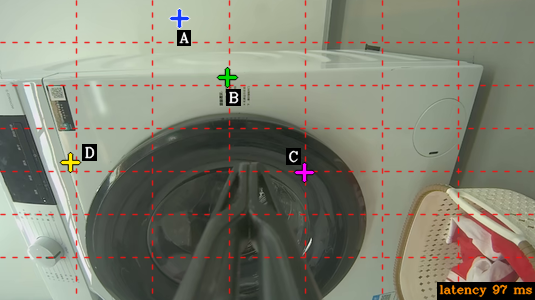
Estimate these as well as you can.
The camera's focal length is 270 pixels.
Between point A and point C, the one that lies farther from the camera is point A.
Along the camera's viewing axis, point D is 40.4 centimetres out.
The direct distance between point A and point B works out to 63.8 centimetres.
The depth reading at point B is 39.9 centimetres.
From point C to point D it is 36.7 centimetres.
